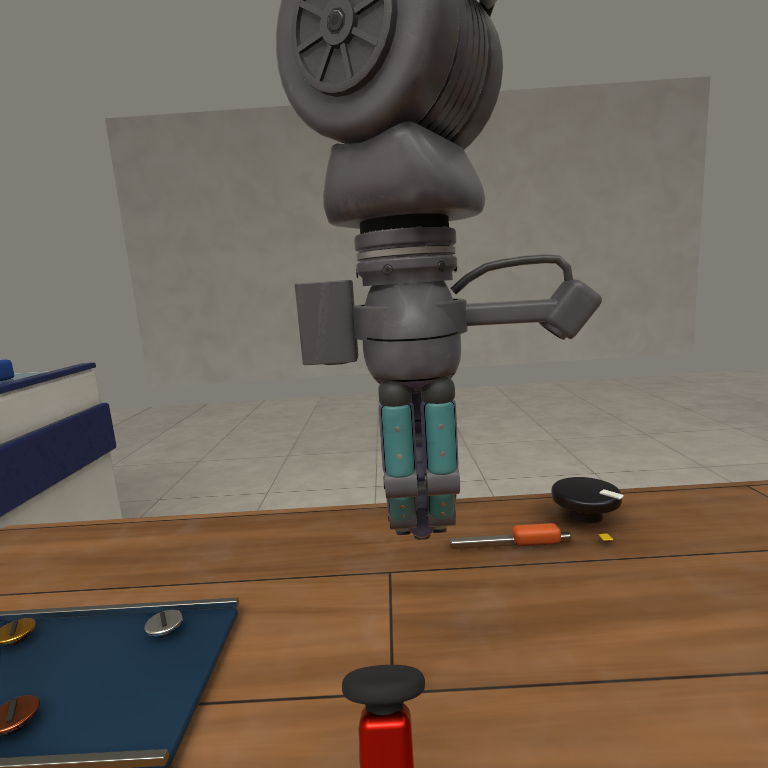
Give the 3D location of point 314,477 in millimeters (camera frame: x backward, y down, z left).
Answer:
(-2824, 551, 409)

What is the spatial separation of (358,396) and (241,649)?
4.513 metres

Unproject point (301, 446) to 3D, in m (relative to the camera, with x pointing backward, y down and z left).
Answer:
(-3.410, 0.445, 0.587)

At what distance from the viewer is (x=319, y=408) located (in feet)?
14.719

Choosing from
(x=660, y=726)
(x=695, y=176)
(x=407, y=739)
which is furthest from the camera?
(x=695, y=176)

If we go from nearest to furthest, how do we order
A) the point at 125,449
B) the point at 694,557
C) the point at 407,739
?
1. the point at 407,739
2. the point at 694,557
3. the point at 125,449

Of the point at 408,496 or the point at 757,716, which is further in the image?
the point at 757,716

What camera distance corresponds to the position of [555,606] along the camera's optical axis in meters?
0.398

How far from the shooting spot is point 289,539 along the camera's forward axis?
535mm

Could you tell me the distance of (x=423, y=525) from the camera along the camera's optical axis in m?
0.193

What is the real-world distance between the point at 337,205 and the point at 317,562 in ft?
1.333

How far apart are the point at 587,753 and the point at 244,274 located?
614.4 centimetres

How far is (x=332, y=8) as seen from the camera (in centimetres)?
13.9

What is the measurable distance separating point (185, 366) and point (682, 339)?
20.820 feet

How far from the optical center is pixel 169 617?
1.259 ft

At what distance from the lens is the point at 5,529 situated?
1.986ft

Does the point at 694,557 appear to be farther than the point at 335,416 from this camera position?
No

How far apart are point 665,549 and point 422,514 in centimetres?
39.4

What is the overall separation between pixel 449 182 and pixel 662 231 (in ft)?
22.438

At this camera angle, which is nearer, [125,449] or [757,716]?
[757,716]

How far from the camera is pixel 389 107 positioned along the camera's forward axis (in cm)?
14.1

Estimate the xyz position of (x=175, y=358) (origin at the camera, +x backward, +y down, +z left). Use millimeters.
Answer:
(-6130, -326, 2666)

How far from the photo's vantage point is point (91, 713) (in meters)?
0.311
